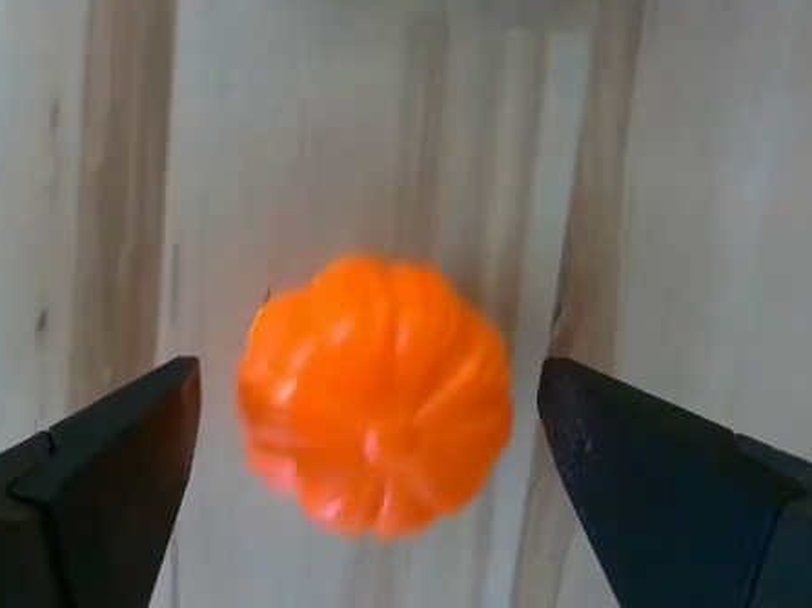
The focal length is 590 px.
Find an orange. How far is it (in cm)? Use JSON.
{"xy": [375, 395], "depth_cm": 10.0}
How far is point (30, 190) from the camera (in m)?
0.126
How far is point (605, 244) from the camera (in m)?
0.133
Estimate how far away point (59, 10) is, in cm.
12.2
